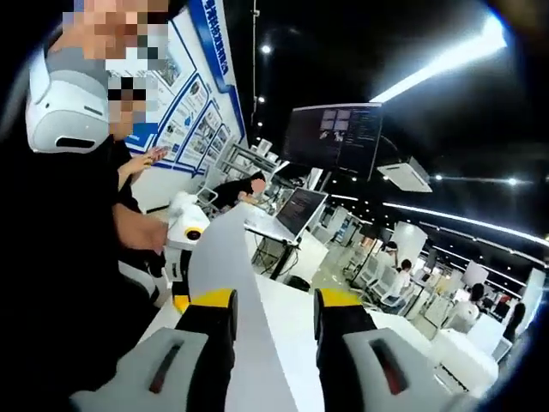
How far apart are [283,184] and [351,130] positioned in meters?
4.581

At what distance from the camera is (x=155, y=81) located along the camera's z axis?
0.978m

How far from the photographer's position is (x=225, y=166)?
5.110 meters

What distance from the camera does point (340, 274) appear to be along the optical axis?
419.6 cm

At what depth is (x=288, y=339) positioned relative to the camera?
1.123 feet

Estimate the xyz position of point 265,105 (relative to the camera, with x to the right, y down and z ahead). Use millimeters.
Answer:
(-222, -2347, 3611)

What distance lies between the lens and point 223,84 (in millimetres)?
2172

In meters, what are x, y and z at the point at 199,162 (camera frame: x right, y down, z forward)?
(-1.447, -0.879, 3.156)

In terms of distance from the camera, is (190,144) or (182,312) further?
(190,144)

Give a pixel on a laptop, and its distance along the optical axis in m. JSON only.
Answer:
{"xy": [296, 213], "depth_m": 0.860}

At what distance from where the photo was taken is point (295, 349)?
31.3 centimetres

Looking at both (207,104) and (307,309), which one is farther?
(207,104)

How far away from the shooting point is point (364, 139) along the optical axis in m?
0.636

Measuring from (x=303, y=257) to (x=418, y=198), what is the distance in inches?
140.96

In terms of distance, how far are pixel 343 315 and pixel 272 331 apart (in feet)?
1.192

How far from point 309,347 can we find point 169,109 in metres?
2.121

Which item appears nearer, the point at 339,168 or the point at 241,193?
the point at 339,168

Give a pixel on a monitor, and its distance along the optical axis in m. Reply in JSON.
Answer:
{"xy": [334, 137], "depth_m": 0.757}

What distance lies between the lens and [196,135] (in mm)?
2404
